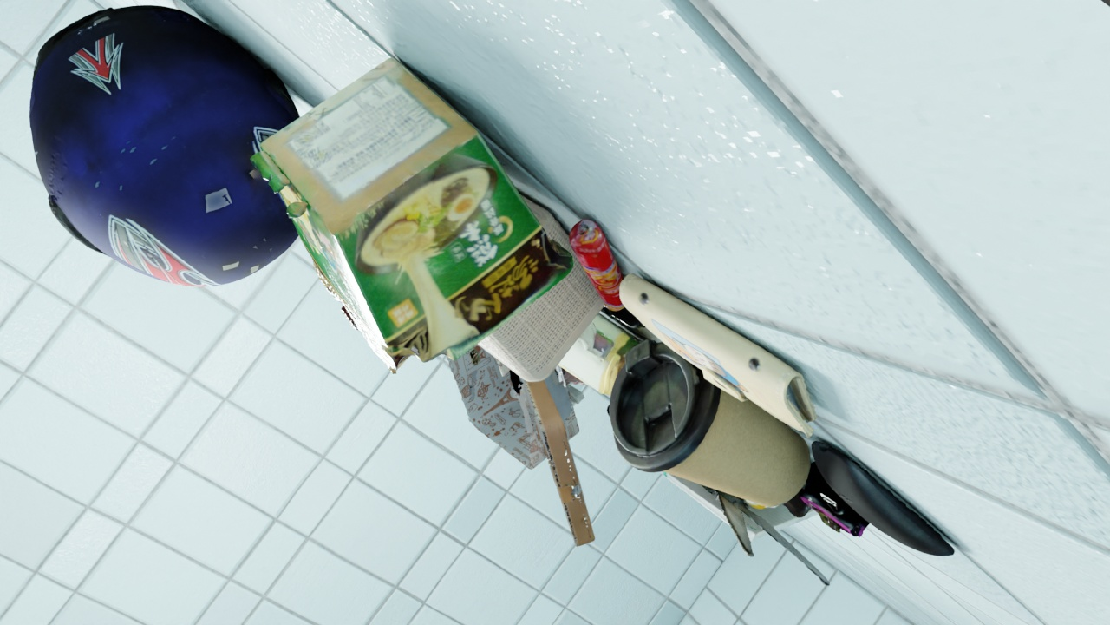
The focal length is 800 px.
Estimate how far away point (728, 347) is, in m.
0.442
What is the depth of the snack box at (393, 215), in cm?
39.8
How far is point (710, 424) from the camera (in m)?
0.509
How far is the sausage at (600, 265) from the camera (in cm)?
47.2
